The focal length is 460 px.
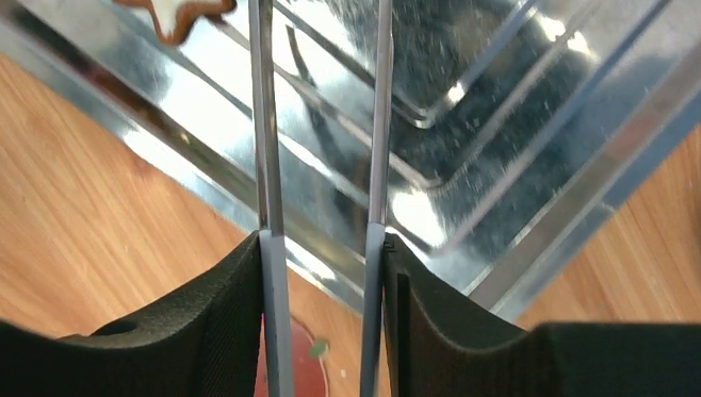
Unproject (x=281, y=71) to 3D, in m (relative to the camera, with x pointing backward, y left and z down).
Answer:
(-0.199, 0.030, -0.056)

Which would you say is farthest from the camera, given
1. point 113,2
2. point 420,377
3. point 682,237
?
point 682,237

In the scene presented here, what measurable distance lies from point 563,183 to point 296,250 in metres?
0.12

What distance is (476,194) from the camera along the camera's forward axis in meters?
0.21

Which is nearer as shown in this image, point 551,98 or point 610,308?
point 551,98

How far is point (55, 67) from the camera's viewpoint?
0.615 feet

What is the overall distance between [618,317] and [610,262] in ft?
0.10

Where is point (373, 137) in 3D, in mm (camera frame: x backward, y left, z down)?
(-205, -10, -27)

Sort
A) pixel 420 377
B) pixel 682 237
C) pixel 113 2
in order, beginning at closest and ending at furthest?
pixel 420 377 < pixel 113 2 < pixel 682 237

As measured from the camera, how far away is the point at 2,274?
22.2 cm

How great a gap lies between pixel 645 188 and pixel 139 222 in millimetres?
237

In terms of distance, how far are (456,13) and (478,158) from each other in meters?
0.06

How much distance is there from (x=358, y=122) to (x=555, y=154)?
0.296ft

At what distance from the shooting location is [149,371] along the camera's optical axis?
54 mm

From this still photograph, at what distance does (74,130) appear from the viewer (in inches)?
8.09

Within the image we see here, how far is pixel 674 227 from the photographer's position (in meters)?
0.22

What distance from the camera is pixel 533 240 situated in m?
0.21

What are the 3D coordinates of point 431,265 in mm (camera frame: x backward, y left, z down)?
(-220, -39, 32)

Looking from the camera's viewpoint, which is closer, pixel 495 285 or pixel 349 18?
pixel 349 18

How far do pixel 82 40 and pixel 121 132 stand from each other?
0.143 feet

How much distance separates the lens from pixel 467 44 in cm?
19.7

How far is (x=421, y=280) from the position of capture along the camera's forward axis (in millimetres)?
101
